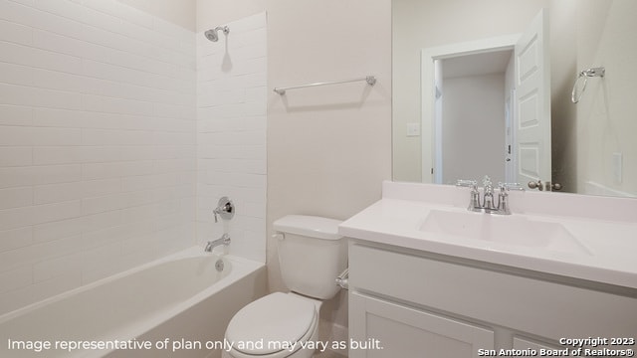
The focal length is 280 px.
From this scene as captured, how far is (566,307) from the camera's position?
66 cm

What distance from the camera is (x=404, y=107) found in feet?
4.63

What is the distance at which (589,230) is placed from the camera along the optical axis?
92 centimetres

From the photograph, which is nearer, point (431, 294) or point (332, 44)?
point (431, 294)

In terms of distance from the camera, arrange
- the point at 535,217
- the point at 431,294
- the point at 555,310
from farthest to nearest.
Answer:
1. the point at 535,217
2. the point at 431,294
3. the point at 555,310

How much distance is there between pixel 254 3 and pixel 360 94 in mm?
978

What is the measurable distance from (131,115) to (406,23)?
5.32 ft

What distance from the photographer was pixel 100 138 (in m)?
1.55

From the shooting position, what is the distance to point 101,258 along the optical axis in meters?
1.58

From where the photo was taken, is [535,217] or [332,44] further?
[332,44]

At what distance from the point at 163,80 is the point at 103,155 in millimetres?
621

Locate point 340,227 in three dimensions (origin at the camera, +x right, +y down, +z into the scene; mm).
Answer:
(74, 160, 942)

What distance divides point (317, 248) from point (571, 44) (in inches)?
53.5

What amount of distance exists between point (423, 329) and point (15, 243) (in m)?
1.74

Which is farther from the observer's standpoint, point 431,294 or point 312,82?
point 312,82

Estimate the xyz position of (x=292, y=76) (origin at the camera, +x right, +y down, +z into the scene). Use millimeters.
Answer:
(-157, -615, 1692)

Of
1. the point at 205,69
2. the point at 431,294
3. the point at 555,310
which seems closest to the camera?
the point at 555,310

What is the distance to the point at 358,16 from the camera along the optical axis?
4.82 feet

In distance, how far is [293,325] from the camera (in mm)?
1163

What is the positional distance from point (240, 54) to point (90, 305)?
5.50ft

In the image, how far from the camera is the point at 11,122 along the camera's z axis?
1.25m

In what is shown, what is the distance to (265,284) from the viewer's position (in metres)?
1.86

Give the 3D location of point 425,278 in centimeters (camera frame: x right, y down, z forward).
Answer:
(31, 29, 82)
